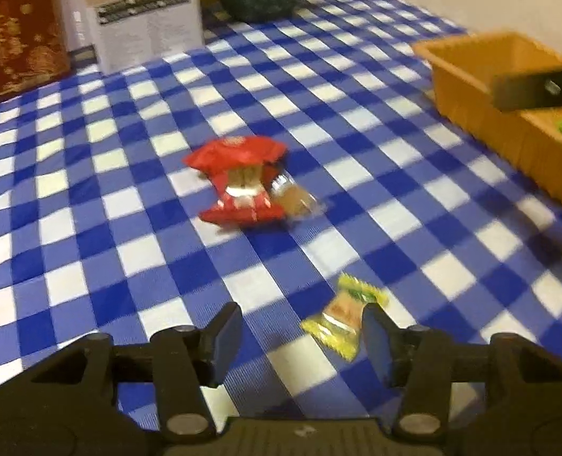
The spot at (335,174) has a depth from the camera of 300 millimetres.
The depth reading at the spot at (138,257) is 249 millimetres.
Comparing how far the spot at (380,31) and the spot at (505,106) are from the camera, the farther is the spot at (380,31).
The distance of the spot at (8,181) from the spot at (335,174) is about 289 millimetres.
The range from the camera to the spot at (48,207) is 276 millimetres.
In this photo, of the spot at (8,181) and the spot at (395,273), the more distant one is the spot at (8,181).
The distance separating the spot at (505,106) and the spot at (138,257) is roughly 233 millimetres.
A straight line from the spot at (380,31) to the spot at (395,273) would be 416 millimetres long.
